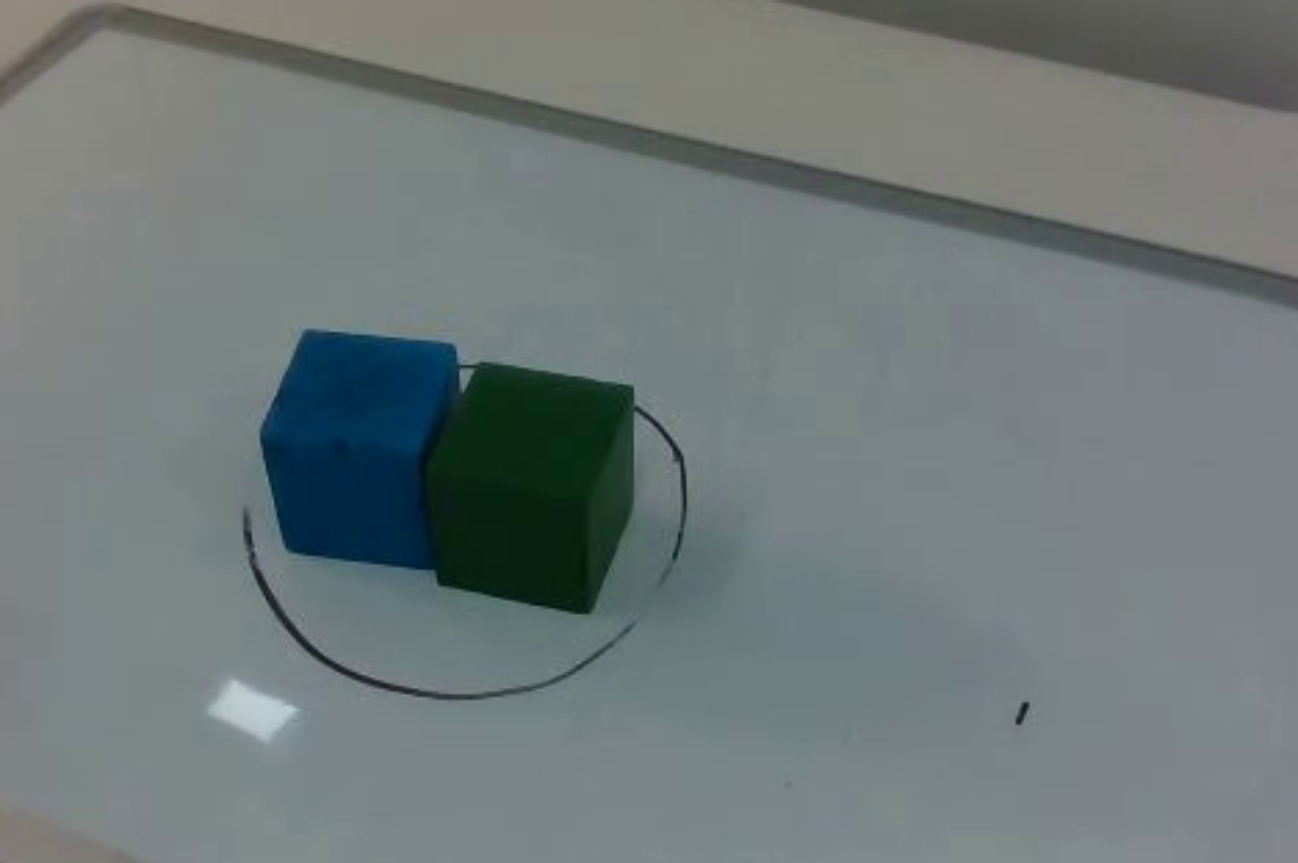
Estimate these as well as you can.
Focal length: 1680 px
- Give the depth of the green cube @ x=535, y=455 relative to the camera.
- Somewhere near 47.7 centimetres.
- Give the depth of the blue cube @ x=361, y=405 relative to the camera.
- Somewhere near 49.3 centimetres.
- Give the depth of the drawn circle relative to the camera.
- Somewhere near 50.2 centimetres.
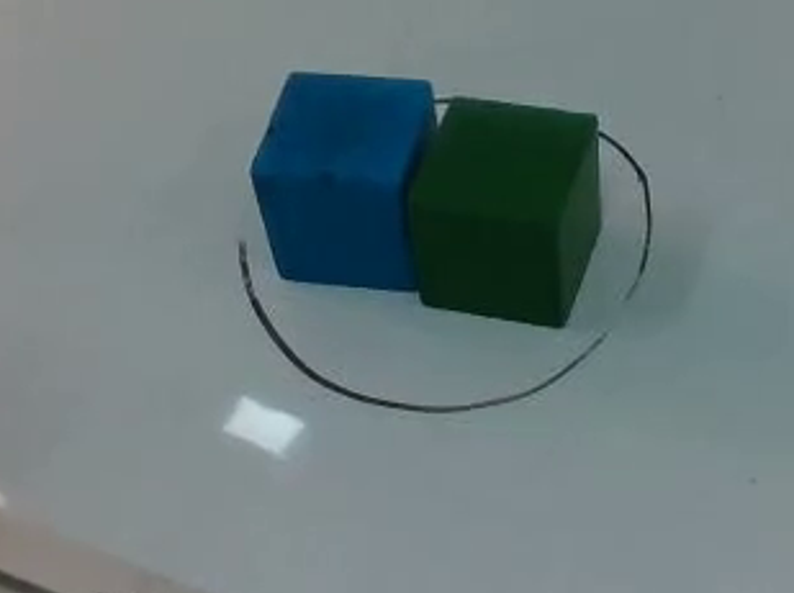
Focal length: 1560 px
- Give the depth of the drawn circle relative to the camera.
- Somewhere near 49.8 centimetres.
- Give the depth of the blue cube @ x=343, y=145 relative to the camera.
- Somewhere near 49.0 centimetres.
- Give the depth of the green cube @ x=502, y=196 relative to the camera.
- Somewhere near 47.3 centimetres.
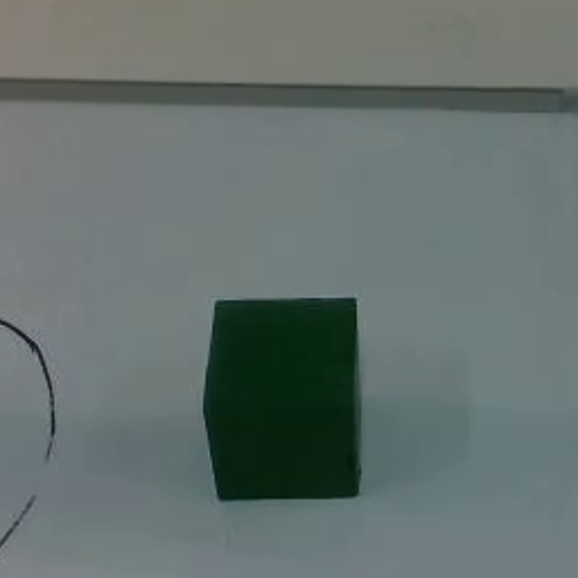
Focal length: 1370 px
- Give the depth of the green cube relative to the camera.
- Somewhere near 43.6 centimetres.
